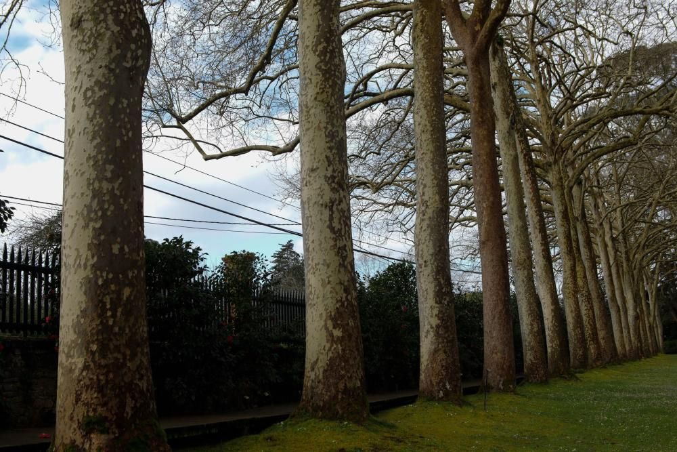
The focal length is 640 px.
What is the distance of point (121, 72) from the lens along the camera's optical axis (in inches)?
193

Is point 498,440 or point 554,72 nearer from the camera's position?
point 498,440

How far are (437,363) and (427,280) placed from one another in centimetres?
131

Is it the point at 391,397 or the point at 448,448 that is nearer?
the point at 448,448

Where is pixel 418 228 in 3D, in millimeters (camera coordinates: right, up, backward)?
(1319, -45, -10609)

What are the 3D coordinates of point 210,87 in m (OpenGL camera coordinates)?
(-3.04, 3.29, -15.23)

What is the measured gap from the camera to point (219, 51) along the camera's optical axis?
13.8 metres

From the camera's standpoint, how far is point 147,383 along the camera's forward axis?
4719mm

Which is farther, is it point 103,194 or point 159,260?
point 159,260

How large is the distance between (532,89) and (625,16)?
16.0 ft

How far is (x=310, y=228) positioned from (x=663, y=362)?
40105 millimetres

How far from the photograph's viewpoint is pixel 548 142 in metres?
22.5

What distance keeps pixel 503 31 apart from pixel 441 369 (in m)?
13.1

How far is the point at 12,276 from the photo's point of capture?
8.62 meters

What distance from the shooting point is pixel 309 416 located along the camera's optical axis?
22.9ft

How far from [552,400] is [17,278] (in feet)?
32.6

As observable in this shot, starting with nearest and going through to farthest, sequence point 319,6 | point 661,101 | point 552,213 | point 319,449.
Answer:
1. point 319,449
2. point 319,6
3. point 661,101
4. point 552,213

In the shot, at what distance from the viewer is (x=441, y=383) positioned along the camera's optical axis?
9.98 meters

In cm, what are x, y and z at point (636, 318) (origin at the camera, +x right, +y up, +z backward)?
(1944, -600, -4172)

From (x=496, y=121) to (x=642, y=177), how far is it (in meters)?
17.5

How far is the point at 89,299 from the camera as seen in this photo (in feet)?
15.0

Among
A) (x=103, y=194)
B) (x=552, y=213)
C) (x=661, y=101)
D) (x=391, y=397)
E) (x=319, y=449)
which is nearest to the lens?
(x=103, y=194)

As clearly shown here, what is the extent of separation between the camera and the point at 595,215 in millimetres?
32844
